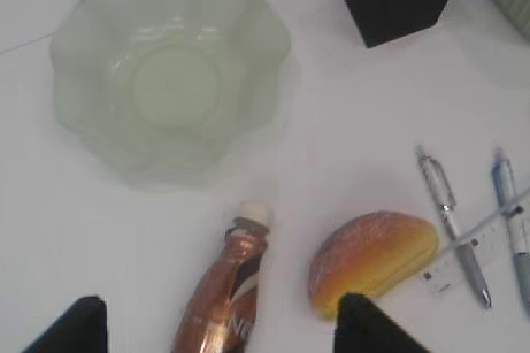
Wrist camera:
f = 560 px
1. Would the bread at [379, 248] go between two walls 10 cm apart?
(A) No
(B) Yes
(B) Yes
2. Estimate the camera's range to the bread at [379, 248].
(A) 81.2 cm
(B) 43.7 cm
(B) 43.7 cm
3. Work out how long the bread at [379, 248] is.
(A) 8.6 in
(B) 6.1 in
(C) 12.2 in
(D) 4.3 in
(D) 4.3 in
